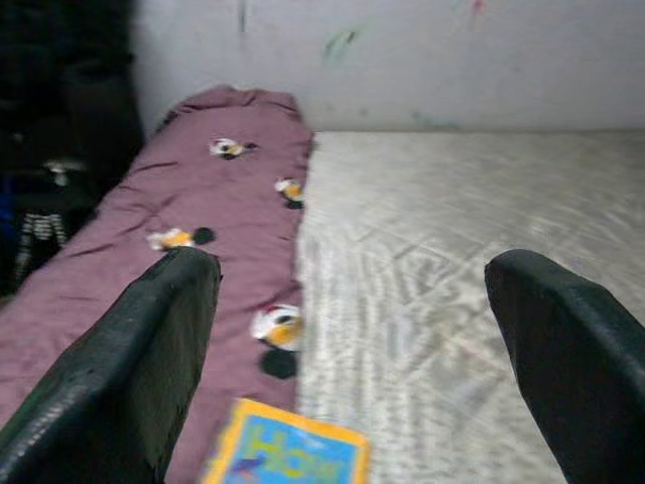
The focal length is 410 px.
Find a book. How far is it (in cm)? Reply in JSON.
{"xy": [287, 455], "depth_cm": 44.7}
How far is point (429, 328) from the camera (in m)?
0.627
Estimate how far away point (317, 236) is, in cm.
84.9
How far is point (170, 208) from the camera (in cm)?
90.3
